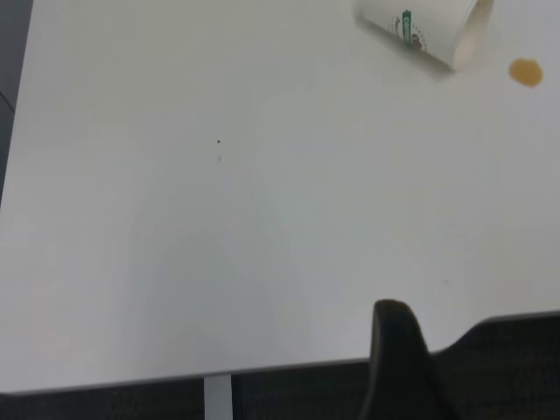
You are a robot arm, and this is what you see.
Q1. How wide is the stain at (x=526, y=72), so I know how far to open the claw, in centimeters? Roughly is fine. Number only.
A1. 4

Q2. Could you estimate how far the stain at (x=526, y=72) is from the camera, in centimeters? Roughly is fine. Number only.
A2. 60

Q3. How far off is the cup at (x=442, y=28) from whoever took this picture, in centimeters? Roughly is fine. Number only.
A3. 55

